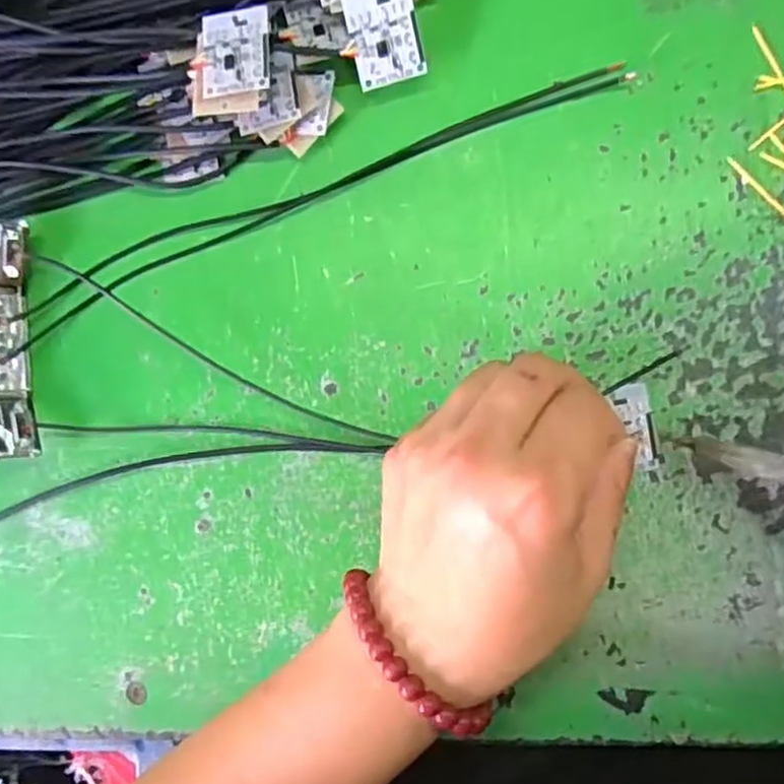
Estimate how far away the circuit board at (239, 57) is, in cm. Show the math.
Edge pixels: (236, 9), (236, 94)
True span ≈ 3.1 cm
Apparent span = 94 − 9 = 85 px
Focal length ≈ 700 px
Depth = focal length × true span ÷ apparent span = 700 × 3.1 ÷ 85 = 25.5 cm
